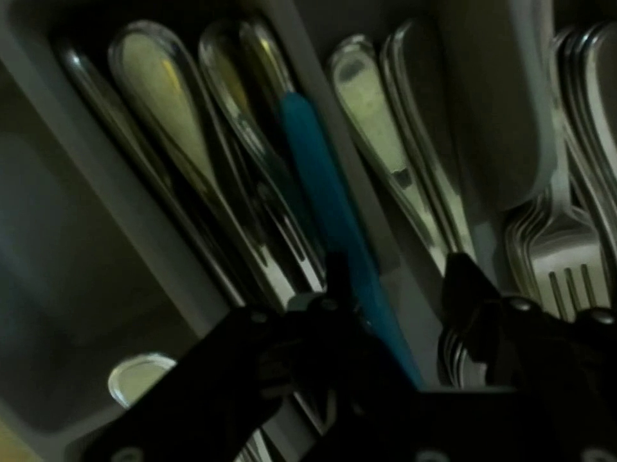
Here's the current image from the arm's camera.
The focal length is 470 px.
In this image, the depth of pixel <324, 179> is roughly 5.6 in.
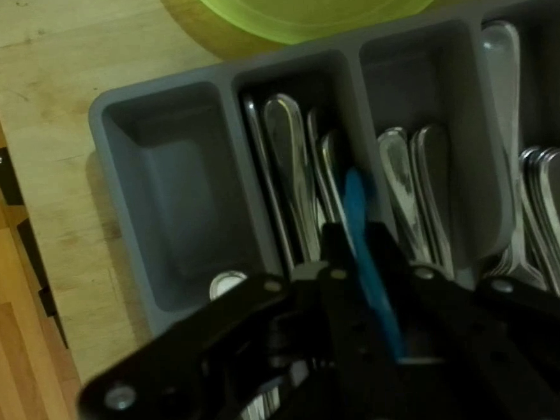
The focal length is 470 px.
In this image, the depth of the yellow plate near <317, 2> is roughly 10.5 in.
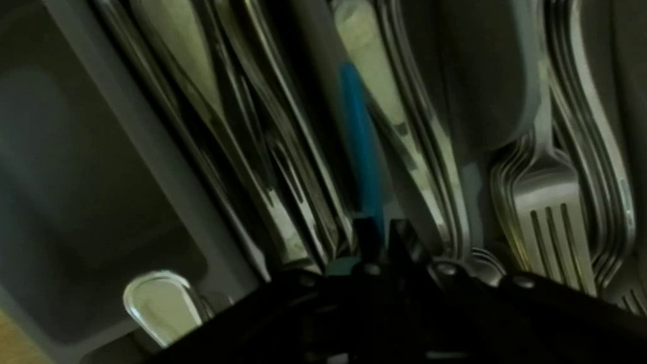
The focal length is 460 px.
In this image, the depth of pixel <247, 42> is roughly 6.1 in.
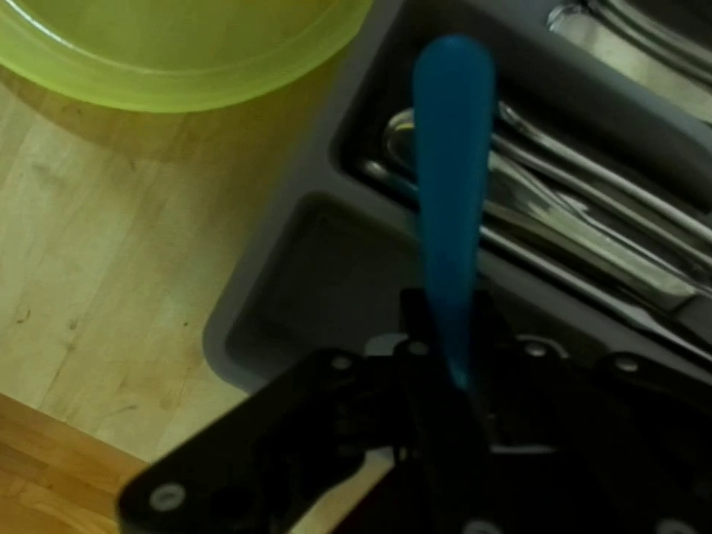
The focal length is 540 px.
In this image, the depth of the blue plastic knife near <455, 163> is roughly 5.4 in.
